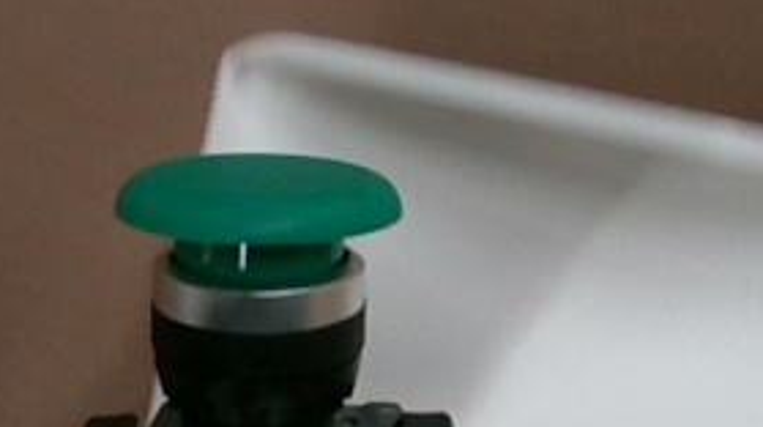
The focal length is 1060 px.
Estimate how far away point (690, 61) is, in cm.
29.0
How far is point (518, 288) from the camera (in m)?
0.212
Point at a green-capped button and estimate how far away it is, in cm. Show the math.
Location: (250, 217)
Edges: (127, 221), (392, 221)
Size in pixels = 392 - 127 = 265 px
Actual size: about 3.4 cm
Distance from the camera = focal length * actual size / size in pixels = 1060 * 3.4 / 265 = 13.6 cm
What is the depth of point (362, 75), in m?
0.238
